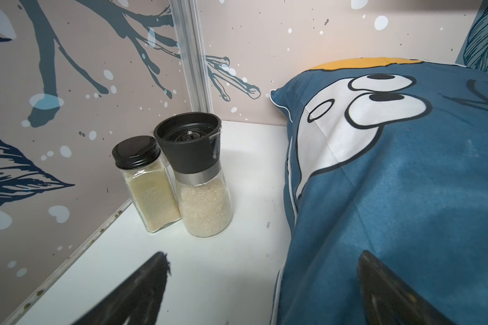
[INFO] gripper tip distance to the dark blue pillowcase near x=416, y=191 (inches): 4
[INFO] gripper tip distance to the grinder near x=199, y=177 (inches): 5
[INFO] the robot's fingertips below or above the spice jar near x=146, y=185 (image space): below
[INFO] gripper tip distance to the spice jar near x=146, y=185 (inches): 6
